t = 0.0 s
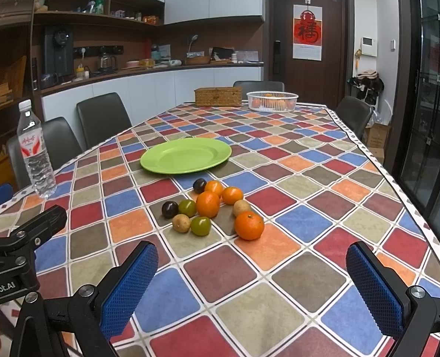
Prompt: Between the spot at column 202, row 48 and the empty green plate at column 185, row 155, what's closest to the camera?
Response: empty green plate at column 185, row 155

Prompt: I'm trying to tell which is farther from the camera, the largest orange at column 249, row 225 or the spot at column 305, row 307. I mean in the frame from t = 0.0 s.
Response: largest orange at column 249, row 225

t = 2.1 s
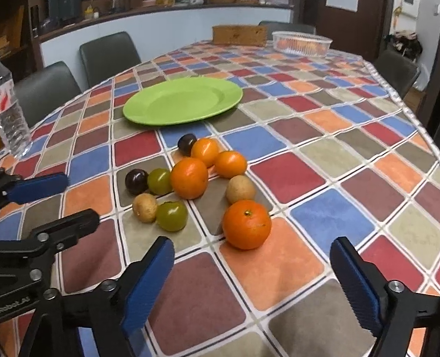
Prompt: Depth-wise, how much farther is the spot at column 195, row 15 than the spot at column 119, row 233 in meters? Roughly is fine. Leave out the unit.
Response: 1.5

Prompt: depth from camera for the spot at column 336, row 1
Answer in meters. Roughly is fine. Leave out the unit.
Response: 1.6

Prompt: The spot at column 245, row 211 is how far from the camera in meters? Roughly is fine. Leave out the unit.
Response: 0.2

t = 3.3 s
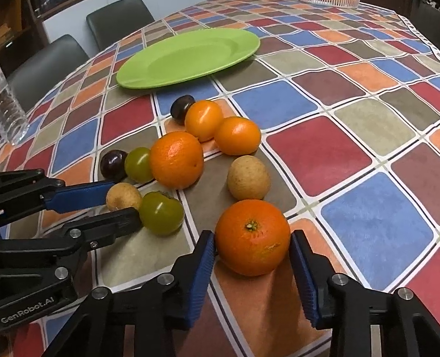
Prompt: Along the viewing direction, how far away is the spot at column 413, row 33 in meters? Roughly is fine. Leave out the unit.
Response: 0.4

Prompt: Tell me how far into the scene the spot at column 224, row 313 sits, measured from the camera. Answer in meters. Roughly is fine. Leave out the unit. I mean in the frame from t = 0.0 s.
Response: 0.2

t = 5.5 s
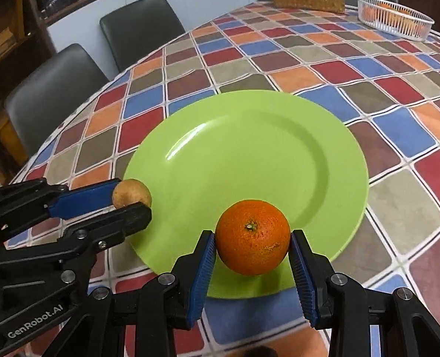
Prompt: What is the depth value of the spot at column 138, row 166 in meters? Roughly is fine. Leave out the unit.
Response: 0.2

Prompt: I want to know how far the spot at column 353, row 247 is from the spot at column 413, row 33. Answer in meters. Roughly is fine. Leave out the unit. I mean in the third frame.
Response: 0.7

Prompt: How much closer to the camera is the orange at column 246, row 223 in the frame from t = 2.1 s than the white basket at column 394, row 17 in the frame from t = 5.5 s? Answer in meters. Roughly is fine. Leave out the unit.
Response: 0.2

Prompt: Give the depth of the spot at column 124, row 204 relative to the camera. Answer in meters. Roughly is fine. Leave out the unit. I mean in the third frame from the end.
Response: 0.2

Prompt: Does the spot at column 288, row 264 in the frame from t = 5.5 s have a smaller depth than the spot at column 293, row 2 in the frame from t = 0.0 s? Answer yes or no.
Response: yes

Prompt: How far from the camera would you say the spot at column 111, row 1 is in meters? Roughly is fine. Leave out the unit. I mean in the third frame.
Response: 0.9

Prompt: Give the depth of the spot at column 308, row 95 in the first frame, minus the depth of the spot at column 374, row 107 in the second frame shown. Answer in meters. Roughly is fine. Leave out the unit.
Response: 2.0

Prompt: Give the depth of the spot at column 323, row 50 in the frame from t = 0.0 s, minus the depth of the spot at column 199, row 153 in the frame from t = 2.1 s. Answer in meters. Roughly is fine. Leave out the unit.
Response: 1.8

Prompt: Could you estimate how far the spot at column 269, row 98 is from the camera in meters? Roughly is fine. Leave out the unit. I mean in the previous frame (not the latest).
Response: 0.2

